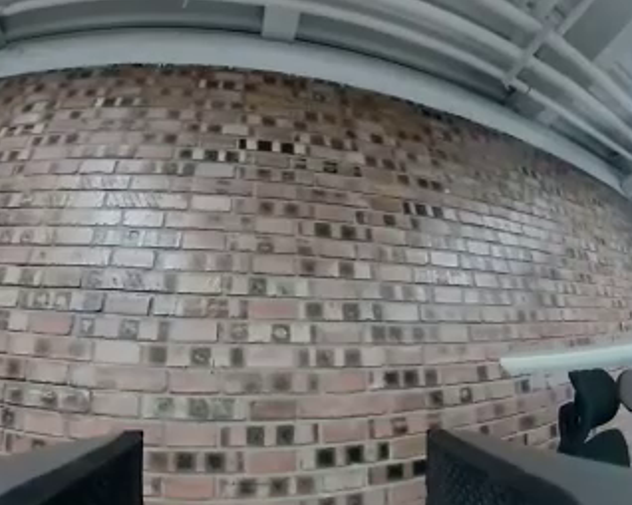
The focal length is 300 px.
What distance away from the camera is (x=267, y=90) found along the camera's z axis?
1.030 m

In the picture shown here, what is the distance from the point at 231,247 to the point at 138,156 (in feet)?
1.344

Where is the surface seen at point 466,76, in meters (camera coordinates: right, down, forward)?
(0.951, -1.121, 1.713)

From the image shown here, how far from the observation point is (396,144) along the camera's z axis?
3.573ft

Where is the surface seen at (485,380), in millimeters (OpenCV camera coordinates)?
(515, 365, 786)

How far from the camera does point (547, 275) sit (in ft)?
3.484

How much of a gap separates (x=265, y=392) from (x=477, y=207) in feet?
3.237

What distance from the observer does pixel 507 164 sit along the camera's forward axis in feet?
4.238

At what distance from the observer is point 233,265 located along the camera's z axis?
0.720 metres

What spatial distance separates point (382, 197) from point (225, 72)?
73.7 cm

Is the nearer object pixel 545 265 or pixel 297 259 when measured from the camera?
pixel 297 259

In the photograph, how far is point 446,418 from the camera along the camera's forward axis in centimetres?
70.4

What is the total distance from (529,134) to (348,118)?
117.3 cm

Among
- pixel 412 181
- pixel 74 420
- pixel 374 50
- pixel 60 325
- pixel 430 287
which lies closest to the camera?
pixel 74 420

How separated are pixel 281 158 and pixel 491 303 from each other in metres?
0.813

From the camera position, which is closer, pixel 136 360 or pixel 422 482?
pixel 136 360

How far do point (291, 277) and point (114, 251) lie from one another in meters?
0.453

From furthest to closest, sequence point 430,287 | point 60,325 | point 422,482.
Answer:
point 430,287
point 422,482
point 60,325

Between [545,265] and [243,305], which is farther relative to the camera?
[545,265]

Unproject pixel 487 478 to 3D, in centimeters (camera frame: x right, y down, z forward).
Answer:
(4.4, 5.3, 5.6)

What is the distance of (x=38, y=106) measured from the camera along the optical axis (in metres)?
0.755

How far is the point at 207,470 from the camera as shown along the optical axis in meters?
0.504

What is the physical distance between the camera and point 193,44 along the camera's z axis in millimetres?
1052
